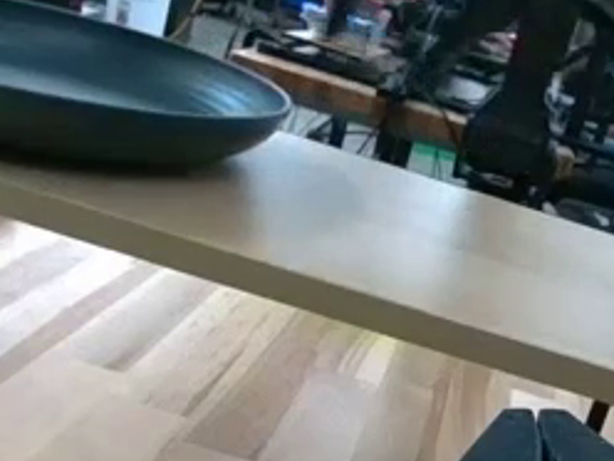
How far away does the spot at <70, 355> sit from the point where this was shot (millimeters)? about 482 millimeters
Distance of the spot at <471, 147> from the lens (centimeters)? about 70.8 centimeters
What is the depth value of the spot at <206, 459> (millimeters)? about 410 millimeters
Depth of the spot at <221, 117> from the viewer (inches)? about 12.5 inches
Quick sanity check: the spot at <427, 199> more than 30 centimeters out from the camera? yep
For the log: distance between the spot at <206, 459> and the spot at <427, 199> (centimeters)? about 17.0 centimeters
